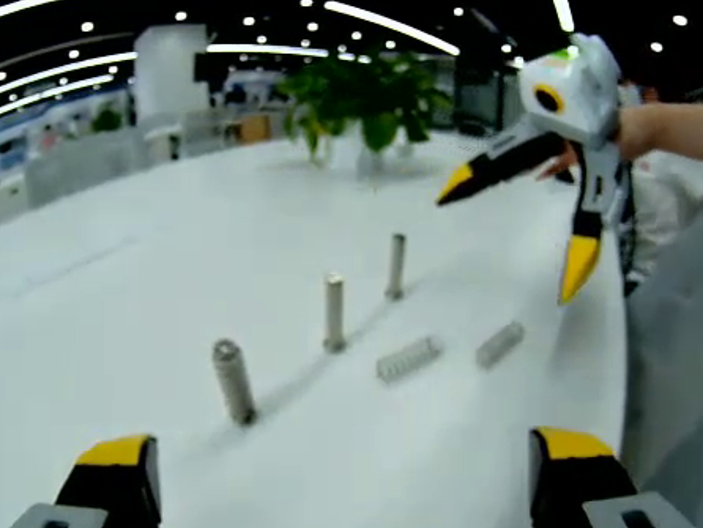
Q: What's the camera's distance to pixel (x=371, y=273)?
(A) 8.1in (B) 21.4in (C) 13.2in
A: C
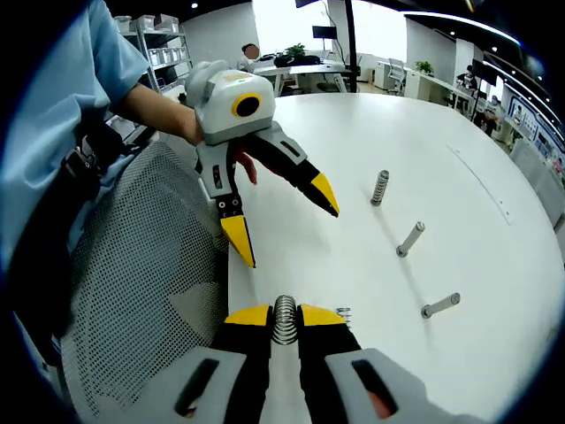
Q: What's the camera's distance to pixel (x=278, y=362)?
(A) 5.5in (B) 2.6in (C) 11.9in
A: A
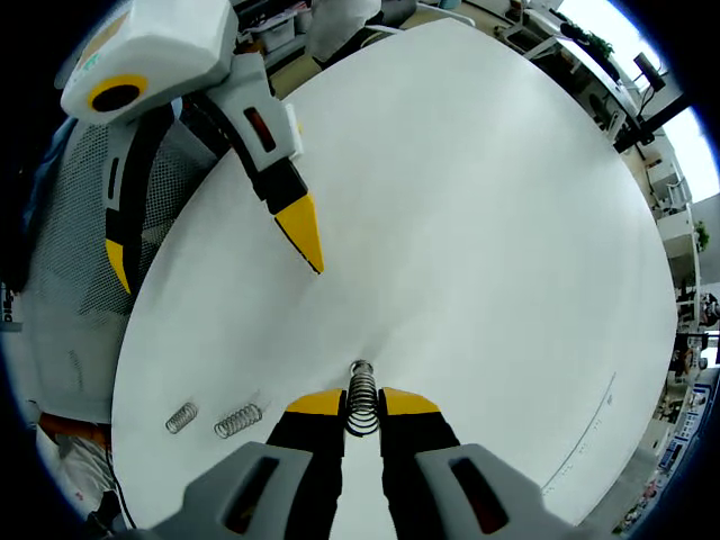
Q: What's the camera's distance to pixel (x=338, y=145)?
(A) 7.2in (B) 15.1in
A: A
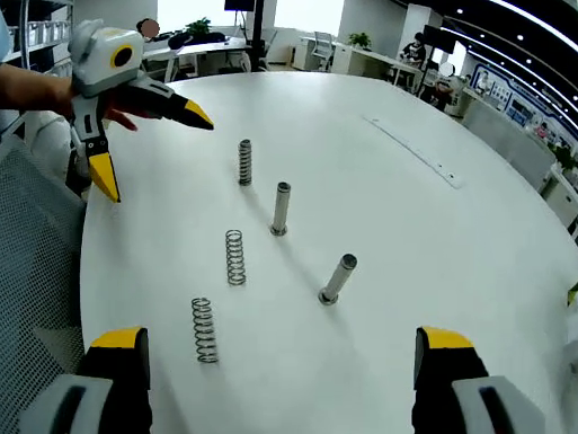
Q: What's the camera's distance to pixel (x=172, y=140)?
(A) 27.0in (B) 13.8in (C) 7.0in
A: B
